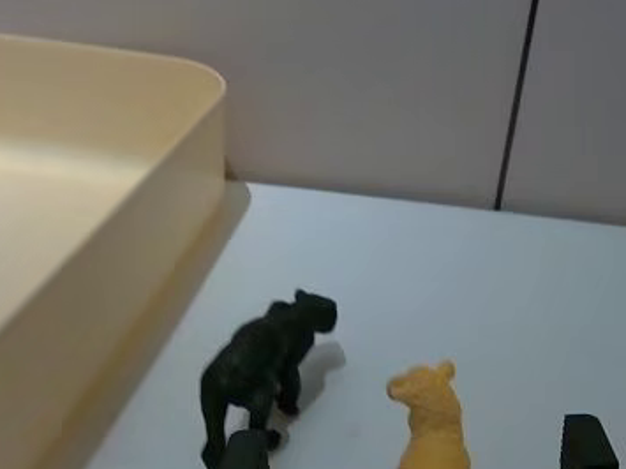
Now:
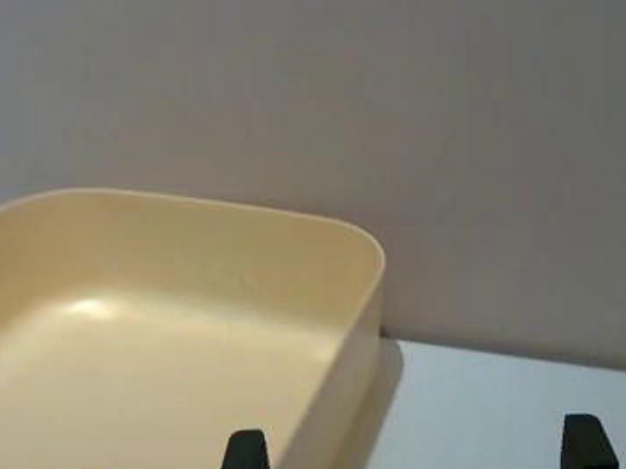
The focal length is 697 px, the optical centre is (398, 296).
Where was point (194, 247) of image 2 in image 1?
[40, 88]
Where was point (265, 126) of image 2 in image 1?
out of view
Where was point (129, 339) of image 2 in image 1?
out of view
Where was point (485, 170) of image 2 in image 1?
[316, 7]
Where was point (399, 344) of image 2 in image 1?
[247, 186]
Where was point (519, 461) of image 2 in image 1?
[349, 265]
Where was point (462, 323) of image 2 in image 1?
[304, 164]
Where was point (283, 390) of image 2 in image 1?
hidden
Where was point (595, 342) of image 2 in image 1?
[422, 179]
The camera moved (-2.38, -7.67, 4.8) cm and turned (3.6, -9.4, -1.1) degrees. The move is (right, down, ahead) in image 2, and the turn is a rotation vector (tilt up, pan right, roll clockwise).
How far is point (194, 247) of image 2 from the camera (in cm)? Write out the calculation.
Match in image 1: (40, 88)
Lens distortion: small
With the camera's turn undone = (40, 88) rotated by (-3.6, 9.4, 1.1) degrees = (182, 142)
Parallax in y = 142 - 247 = -105 px
Pixels from centre = 142 - 296 = -154 px
Depth = (focal length * move down - pixels from centre * move ahead) / parallax = (697 * (-7.67) - (-154) * 4.8) / (-105) = (-5345.99 - (-739.2)) / (-105) = -4606.79 / (-105) = 43.9 cm
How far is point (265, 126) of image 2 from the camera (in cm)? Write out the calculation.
Match in image 1: out of view, so can't triangulate
Depth by eye ≈ 38.5 cm
